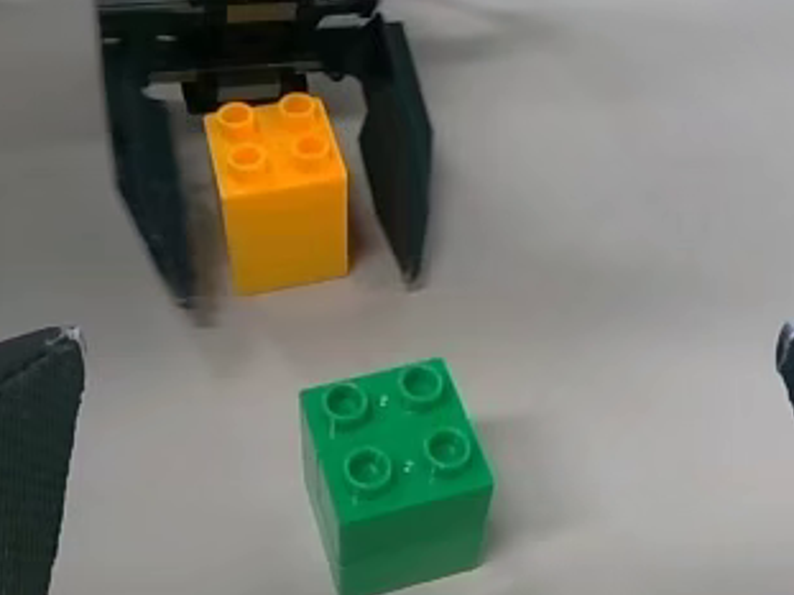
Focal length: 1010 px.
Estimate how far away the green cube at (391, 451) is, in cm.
21.1
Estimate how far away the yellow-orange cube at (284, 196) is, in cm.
25.7
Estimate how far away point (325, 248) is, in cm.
25.4
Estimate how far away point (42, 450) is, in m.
0.088
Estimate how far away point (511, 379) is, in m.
0.242
